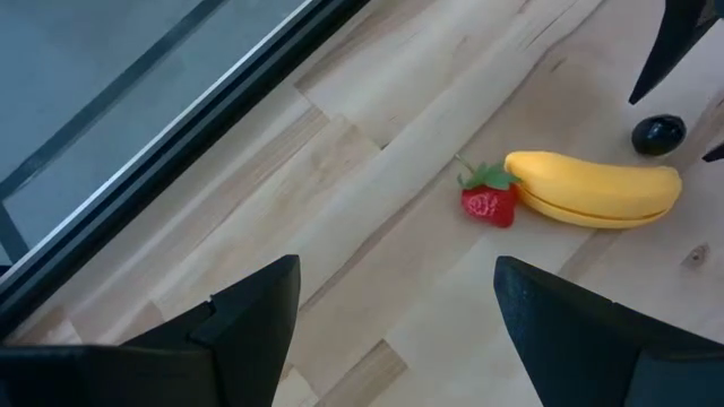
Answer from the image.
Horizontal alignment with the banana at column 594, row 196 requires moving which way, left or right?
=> right
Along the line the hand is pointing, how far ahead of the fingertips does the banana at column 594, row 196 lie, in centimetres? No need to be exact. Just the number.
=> 9
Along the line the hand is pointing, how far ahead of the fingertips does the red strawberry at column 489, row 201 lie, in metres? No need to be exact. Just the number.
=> 0.10
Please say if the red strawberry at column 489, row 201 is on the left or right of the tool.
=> right
